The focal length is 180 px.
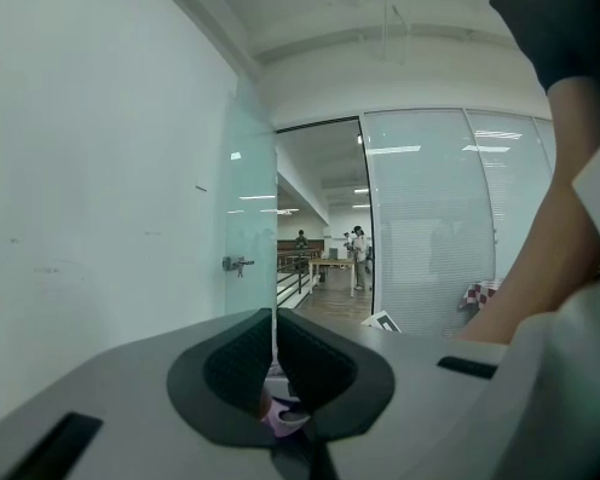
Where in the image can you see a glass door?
(251,218)

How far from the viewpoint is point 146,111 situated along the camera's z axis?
0.51m

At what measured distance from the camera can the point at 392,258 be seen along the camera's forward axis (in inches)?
57.80

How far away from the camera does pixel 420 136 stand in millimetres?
1365

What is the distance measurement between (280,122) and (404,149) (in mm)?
1234

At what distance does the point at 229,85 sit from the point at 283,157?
1051mm

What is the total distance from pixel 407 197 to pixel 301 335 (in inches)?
65.72

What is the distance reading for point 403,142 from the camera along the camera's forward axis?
1413mm

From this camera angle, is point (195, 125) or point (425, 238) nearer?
point (195, 125)

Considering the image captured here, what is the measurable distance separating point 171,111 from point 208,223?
0.63m

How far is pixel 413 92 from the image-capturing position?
1290 mm

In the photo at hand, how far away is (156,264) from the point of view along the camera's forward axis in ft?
2.11

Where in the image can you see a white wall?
(68, 181)

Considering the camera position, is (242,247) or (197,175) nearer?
(197,175)

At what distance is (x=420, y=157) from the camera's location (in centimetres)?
138.5

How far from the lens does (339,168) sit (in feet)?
7.45

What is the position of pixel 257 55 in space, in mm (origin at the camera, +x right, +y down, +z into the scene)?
(-431, -2185, 1501)

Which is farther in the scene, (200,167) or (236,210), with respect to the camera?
(236,210)

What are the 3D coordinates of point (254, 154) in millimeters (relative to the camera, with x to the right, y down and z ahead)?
(-351, -687, 1327)
